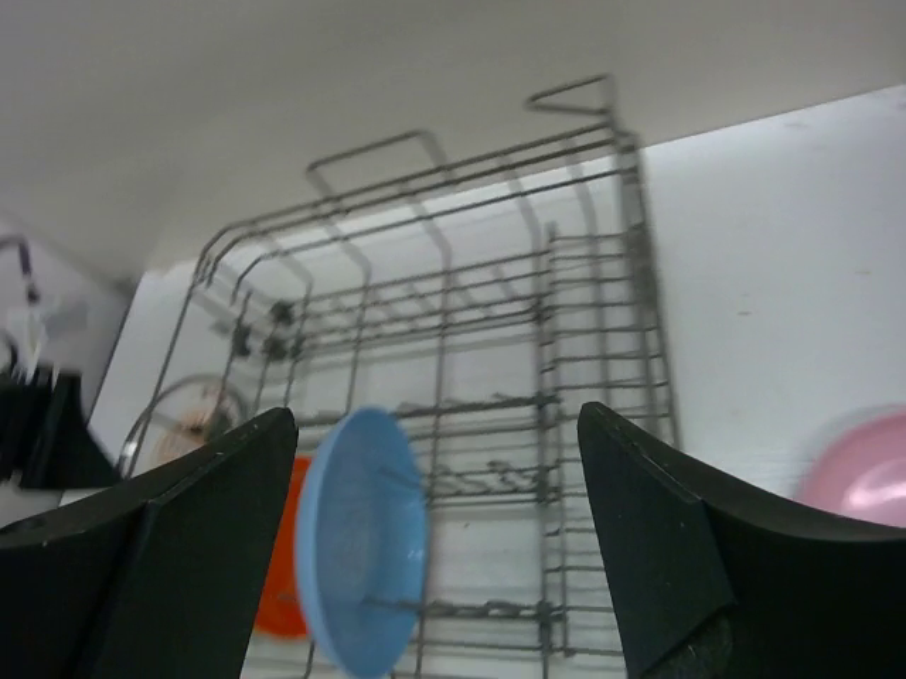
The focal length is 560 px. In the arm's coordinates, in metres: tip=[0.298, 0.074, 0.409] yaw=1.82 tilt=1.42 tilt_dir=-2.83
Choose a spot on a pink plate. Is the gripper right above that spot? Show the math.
Pink plate: at (857, 481)
Spot straight below the gripper: (629, 589)
Gap right in the picture ≈ 0.185 m
Gap up in the picture ≈ 0.065 m
Picture right, in the arm's axes = (cos(yaw), sin(yaw)) = (cos(1.82), sin(1.82)) = (-0.247, 0.969)
Picture up, in the arm's axes = (-sin(yaw), cos(yaw)) = (-0.969, -0.247)
Move = gap right × picture right + gap up × picture up = 0.185 × (-0.247, 0.969) + 0.065 × (-0.969, -0.247) = (-0.109, 0.163) m
Target = tip + move = (0.298, 0.074) + (-0.109, 0.163) = (0.189, 0.237) m
Distance to move = √((-0.109)² + 0.163²) = 0.196 m
Lined up (within 0.02 m)? 0.196 ≥ 0.02, so no
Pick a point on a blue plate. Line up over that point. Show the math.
Blue plate: at (360, 519)
Spot straight below the gripper: (629, 589)
Gap right in the picture ≈ -0.172 m
Gap up in the picture ≈ 0.043 m
Picture right, in the arm's axes = (cos(yaw), sin(yaw)) = (cos(1.82), sin(1.82)) = (-0.247, 0.969)
Picture up, in the arm's axes = (-sin(yaw), cos(yaw)) = (-0.969, -0.247)
Move = gap right × picture right + gap up × picture up = -0.172 × (-0.247, 0.969) + 0.043 × (-0.969, -0.247) = (0.001, -0.177) m
Target = tip + move = (0.298, 0.074) + (0.001, -0.177) = (0.299, -0.103) m
Distance to move = √(0.001² + (-0.177)²) = 0.177 m
Lined up before moving (within 0.02 m)? 0.177 ≥ 0.02, so no
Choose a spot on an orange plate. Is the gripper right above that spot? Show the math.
Orange plate: at (278, 618)
Spot straight below the gripper: (629, 589)
Gap right in the picture ≈ -0.263 m
Gap up in the picture ≈ -0.020 m
Picture right, in the arm's axes = (cos(yaw), sin(yaw)) = (cos(1.82), sin(1.82)) = (-0.247, 0.969)
Picture up, in the arm's axes = (-sin(yaw), cos(yaw)) = (-0.969, -0.247)
Move = gap right × picture right + gap up × picture up = -0.263 × (-0.247, 0.969) + (-0.020) × (-0.969, -0.247) = (0.084, -0.250) m
Target = tip + move = (0.298, 0.074) + (0.084, -0.250) = (0.382, -0.176) m
Distance to move = √(0.084² + (-0.250)²) = 0.264 m
Lined up (within 0.02 m)? 0.264 ≥ 0.02, so no
